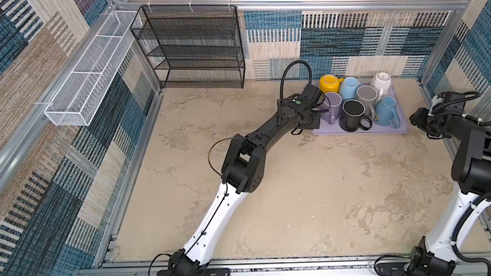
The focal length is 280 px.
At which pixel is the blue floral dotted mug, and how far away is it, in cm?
(386, 114), 103.1 cm
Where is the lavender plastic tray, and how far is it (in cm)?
(324, 128), 107.9 cm
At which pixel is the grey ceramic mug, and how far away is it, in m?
(368, 94), 1.039 m
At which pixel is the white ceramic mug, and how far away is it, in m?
(382, 79), 1.089 m
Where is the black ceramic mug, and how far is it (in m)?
(352, 114), 0.988 m
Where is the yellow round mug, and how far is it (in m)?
(327, 83), 1.096 m
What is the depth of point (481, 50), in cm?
91.4
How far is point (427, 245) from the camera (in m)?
0.66
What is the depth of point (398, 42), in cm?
113.0
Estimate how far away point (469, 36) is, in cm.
97.3
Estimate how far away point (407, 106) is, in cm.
113.1
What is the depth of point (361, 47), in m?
1.15
